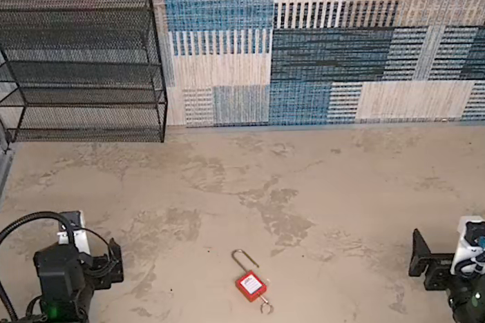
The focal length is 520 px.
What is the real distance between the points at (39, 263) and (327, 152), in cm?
70.0
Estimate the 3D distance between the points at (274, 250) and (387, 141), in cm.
40.8
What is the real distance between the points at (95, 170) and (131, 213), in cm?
15.7
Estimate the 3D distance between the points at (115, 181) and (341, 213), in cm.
48.8
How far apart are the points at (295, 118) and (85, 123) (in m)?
0.503
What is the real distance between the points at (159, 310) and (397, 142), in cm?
66.5
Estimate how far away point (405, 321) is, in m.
0.931
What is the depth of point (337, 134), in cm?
124.3
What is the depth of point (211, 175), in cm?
114.9
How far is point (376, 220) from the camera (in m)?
1.064
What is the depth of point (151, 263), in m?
1.007
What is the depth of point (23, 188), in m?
1.135
